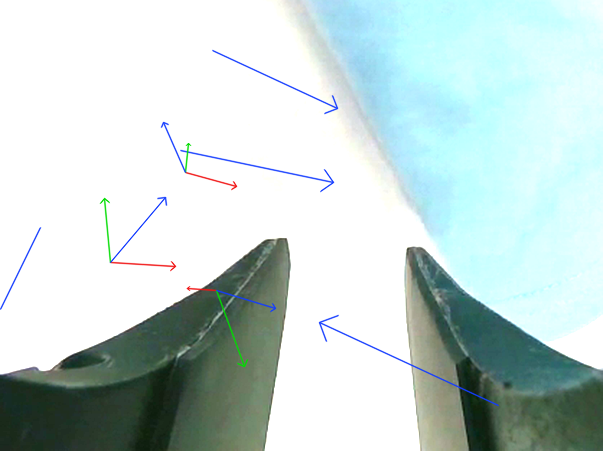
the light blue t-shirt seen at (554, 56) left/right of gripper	right
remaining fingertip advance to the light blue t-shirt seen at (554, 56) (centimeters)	3.6
